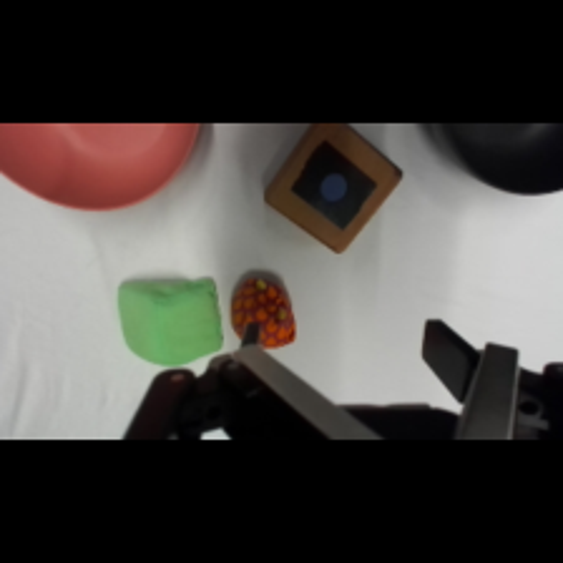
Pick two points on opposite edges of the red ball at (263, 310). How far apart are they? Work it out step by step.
Physical size ≈ 5.7 cm
Edge pixels: (232, 310), (290, 310)
Apparent size = 290 - 232 = 58 px
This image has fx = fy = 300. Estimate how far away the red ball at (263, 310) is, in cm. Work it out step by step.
Distance = focal length * physical size / apparent size = 300 * 5.7 / 58 = 29.5 cm
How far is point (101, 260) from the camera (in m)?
0.309
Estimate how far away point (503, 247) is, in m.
0.323
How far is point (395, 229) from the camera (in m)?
0.312
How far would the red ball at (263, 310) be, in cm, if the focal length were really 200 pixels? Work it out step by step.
Distance = focal length * physical size / apparent size = 200 * 5.7 / 58 = 19.7 cm
